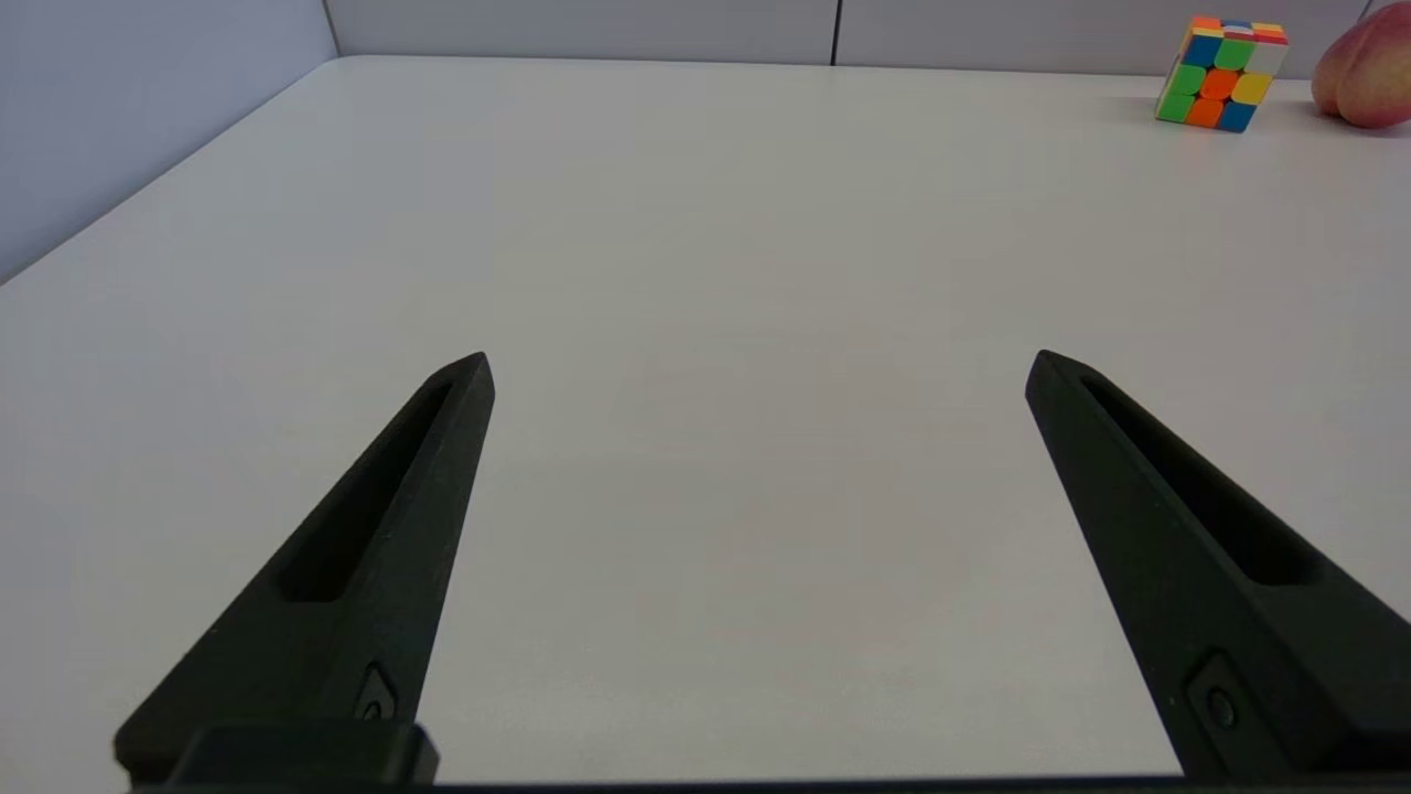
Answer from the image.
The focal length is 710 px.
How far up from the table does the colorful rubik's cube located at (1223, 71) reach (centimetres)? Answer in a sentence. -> The colorful rubik's cube located at (1223, 71) rises 5.7 cm from the table.
